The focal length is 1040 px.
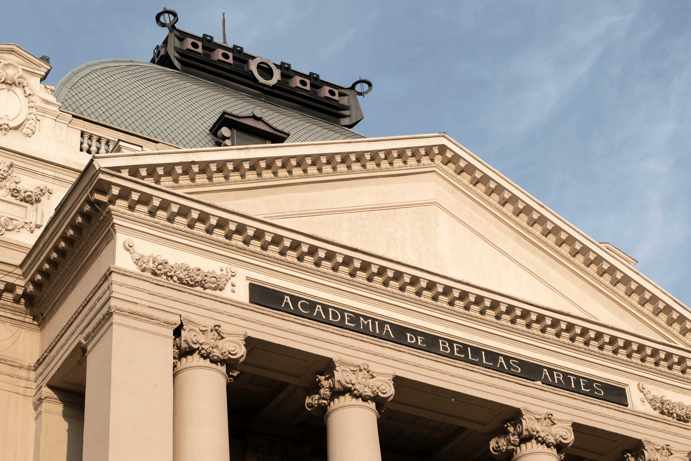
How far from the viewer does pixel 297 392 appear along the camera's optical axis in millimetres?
25906

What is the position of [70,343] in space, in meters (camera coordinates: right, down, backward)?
(-6.02, 2.46, -22.81)

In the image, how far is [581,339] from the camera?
28.2m

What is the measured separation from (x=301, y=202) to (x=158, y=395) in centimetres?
716

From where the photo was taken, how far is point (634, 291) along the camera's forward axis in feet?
99.1

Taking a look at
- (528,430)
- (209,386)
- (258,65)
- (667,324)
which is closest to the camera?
(209,386)

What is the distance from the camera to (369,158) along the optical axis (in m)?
27.8

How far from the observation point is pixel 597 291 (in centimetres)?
3022

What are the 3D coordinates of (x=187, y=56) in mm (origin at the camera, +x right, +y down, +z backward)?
(-6149, -6750, -40625)

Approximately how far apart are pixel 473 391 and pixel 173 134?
1297cm

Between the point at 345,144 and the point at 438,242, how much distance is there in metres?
3.69

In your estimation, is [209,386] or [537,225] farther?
[537,225]

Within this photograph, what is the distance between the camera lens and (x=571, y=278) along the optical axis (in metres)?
30.0

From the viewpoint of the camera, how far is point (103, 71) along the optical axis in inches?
1348

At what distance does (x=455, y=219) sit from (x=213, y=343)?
30.3 feet

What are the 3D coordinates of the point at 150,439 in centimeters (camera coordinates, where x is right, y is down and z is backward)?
(-373, 402, -2002)

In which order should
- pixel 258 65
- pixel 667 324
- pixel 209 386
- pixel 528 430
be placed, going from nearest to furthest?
1. pixel 209 386
2. pixel 528 430
3. pixel 667 324
4. pixel 258 65

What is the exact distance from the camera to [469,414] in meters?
26.4

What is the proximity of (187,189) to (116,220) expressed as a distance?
2314 millimetres

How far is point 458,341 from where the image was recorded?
85.5 feet

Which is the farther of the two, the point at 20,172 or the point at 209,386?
the point at 20,172

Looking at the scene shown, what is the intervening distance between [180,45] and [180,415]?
76.3ft

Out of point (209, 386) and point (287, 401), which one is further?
point (287, 401)
